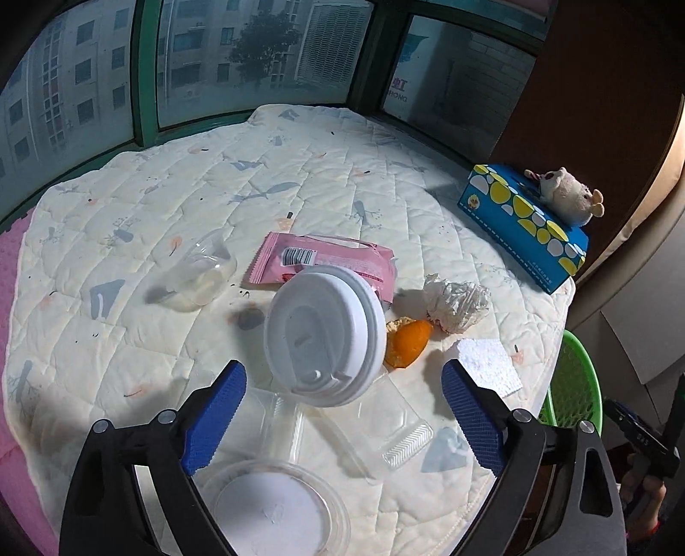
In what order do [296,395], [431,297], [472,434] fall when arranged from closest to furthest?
[472,434] < [296,395] < [431,297]

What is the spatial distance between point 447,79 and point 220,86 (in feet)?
2.732

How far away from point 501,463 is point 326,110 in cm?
72.6

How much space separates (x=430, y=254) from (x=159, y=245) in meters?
0.311

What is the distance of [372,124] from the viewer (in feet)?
1.823

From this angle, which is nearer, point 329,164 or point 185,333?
point 185,333

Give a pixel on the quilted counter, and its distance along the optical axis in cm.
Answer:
(300, 180), 34.8 cm

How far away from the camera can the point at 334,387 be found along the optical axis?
142mm

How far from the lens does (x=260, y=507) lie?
121 mm

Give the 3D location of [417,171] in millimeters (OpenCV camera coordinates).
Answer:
(144, -228, 452)

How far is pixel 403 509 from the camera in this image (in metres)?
0.134

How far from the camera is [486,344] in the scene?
0.209m

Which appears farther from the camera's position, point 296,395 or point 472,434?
point 296,395

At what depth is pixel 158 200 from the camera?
0.886ft

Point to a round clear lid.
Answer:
[274, 509]

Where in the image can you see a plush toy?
(565,193)

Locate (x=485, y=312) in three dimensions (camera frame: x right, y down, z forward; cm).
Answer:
(13.0, 1.9, 21.4)

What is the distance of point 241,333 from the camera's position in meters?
0.196

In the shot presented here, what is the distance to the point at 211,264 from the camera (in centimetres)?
17.9

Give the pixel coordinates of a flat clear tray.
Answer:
(385, 424)

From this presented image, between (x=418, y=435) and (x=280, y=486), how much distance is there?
107 millimetres
